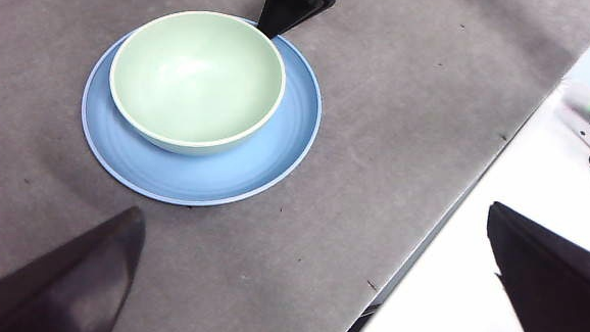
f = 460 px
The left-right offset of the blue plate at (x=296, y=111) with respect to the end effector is 0.8 inches to the left.
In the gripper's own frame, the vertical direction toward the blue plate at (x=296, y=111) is down.
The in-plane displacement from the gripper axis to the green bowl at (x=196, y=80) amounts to 4.7 inches to the left and 2.5 inches down.
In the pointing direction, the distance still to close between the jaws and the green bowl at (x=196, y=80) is 12.7 inches.
